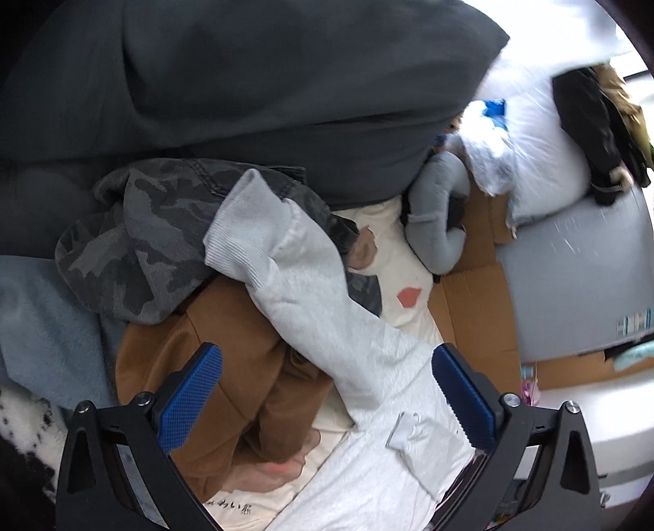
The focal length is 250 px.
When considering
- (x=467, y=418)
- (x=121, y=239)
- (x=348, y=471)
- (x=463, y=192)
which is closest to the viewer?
(x=467, y=418)

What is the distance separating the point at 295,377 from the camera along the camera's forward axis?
0.876 ft

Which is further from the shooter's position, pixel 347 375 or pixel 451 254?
pixel 451 254

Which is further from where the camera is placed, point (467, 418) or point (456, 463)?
point (456, 463)

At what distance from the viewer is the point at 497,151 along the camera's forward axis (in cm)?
43.4

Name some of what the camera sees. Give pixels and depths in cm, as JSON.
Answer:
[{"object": "large dark pillow", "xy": [245, 90], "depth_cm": 17.9}, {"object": "brown garment", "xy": [229, 351], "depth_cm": 19.6}, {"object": "stretched sleeve", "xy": [303, 294], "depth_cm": 24.0}, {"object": "camouflage garment", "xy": [135, 241], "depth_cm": 15.5}]

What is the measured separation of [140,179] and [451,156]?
1.878ft

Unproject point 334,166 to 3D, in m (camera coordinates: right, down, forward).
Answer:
(0.011, -0.151, 0.339)

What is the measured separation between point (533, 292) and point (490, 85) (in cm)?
54.3

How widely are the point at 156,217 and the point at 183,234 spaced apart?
3.1 cm

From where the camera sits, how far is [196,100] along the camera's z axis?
0.16m

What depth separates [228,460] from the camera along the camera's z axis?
0.677ft

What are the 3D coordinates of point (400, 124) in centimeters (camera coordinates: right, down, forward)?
(10.1, -20.1, 28.9)

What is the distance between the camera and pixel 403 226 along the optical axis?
0.54 m

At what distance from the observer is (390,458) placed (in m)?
0.45

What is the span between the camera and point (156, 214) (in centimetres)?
17.2

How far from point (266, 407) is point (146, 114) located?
1.047 ft

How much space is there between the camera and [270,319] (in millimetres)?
201
